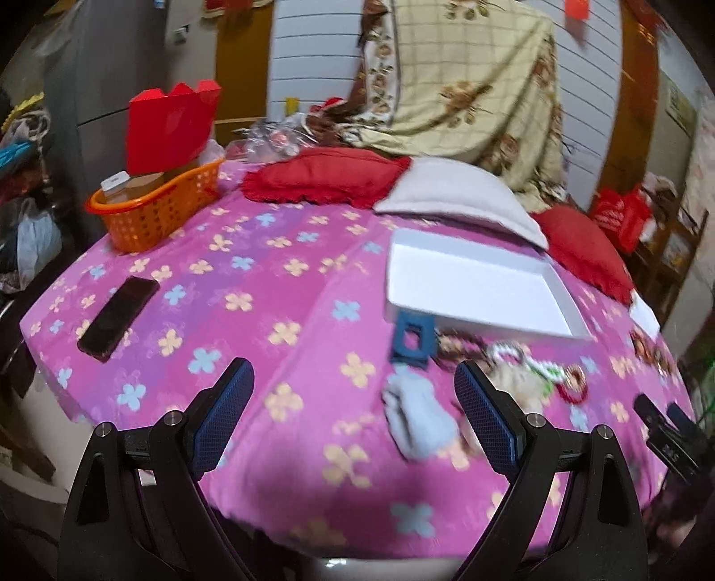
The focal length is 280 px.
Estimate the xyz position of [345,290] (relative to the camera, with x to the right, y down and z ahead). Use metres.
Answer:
(-0.011, -0.003, 0.388)

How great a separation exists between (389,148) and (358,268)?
67.3 cm

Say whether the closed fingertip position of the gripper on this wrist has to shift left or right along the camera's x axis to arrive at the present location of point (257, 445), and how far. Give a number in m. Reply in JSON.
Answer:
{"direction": "left", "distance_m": 0.087}

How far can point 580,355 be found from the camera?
322mm

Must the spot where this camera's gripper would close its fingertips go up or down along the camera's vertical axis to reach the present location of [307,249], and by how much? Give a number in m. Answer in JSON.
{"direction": "up", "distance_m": 0.108}

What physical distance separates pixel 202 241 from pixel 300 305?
25.4 centimetres

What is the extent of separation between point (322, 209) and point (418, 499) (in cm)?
56.2

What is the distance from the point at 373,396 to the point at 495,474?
0.155 m

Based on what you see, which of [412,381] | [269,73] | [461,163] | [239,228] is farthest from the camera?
[269,73]

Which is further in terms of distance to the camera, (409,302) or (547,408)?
(409,302)

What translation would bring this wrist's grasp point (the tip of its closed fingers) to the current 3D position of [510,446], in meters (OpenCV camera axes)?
(0.045, 0.009, -0.070)

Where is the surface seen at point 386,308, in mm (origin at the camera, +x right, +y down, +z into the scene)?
(41, 20, 340)

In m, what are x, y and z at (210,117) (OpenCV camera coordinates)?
(-0.299, -0.367, 0.434)

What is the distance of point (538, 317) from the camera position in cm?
38.5

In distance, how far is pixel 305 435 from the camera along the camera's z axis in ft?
0.750

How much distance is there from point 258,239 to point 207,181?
0.213 m

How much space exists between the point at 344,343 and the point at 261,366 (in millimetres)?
100

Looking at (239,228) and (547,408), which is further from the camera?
(239,228)

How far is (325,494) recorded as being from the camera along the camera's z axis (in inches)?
7.36

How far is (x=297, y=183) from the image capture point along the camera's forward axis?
2.007 ft

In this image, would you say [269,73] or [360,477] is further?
[269,73]

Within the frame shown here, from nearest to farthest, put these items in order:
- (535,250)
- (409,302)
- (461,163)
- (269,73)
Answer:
(409,302) → (535,250) → (461,163) → (269,73)

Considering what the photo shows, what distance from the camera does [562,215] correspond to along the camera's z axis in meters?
0.600

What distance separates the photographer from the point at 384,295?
0.389 meters

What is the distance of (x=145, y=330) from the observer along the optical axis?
0.289m

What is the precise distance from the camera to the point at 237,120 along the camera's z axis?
1.151 m

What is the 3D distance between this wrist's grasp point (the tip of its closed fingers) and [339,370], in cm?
16.7
